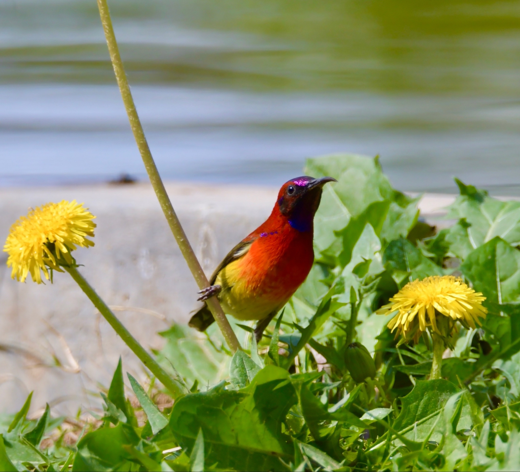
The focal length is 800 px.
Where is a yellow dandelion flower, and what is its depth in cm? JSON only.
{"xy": [433, 302], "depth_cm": 29.7}
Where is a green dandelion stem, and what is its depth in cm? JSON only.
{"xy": [127, 336], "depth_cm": 31.7}
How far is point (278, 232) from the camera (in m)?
0.37
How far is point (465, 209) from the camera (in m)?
0.43
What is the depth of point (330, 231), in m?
0.44
